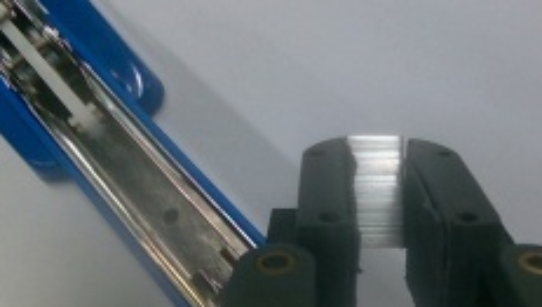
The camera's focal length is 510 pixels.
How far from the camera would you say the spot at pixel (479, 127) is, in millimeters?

around 160 millimeters

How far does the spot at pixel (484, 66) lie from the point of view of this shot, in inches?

around 6.6 inches

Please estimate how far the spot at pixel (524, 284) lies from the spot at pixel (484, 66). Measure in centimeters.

around 12.4 centimeters

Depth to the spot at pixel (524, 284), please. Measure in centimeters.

around 6.1 centimeters

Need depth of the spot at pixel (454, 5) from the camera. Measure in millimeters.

around 180 millimeters

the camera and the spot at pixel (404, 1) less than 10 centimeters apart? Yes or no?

no

